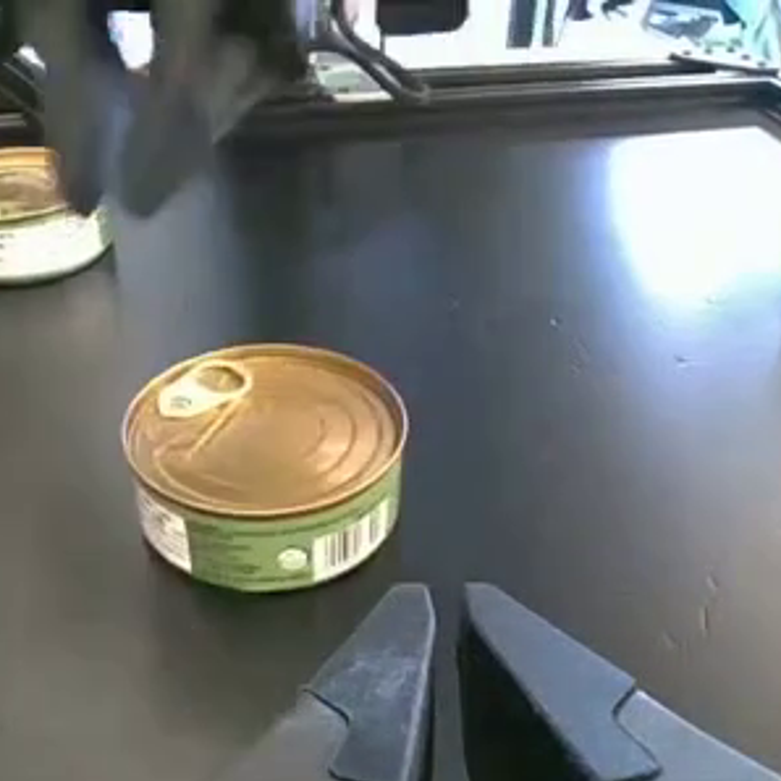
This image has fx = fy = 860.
<question>Confirm or deny: the green-labelled tuna tin at pixel x=263, y=431 is wider than 110 millimetres.</question>
<answer>no</answer>
<question>please estimate depth for the green-labelled tuna tin at pixel x=263, y=431</question>
<answer>Looks like 248 millimetres.</answer>
